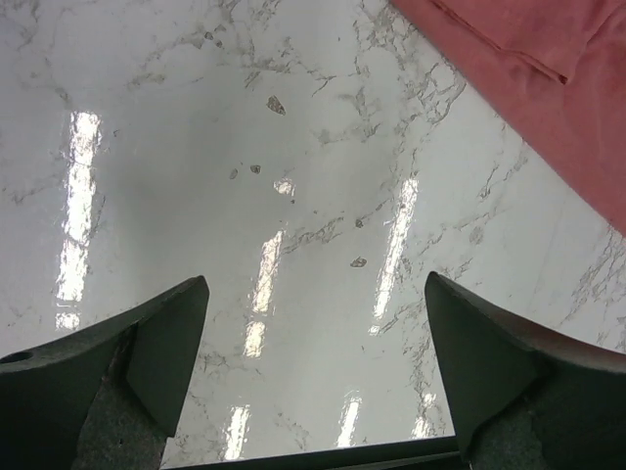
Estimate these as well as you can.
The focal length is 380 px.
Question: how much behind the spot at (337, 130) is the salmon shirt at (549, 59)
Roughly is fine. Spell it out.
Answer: Thirty-six millimetres.

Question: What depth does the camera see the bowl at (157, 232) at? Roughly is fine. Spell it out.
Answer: Not in this picture.

